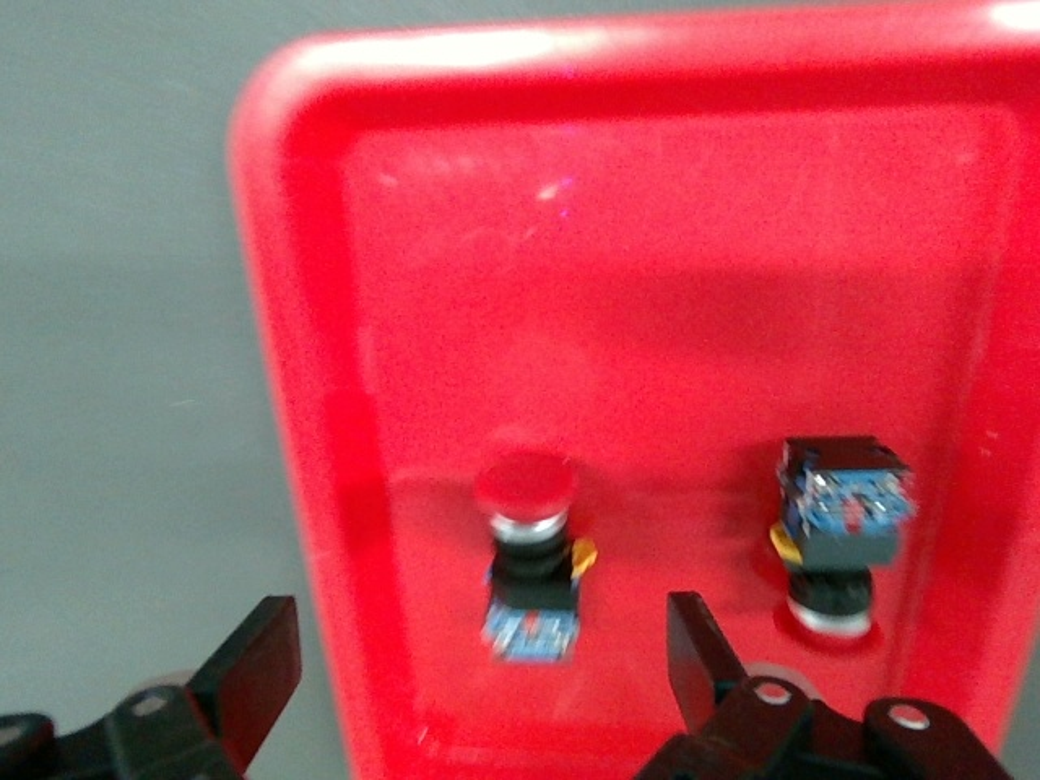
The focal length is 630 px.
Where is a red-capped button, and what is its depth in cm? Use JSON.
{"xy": [528, 486], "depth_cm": 23.8}
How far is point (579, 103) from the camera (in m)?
0.194
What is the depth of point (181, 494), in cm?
26.0
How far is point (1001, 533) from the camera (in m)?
0.217
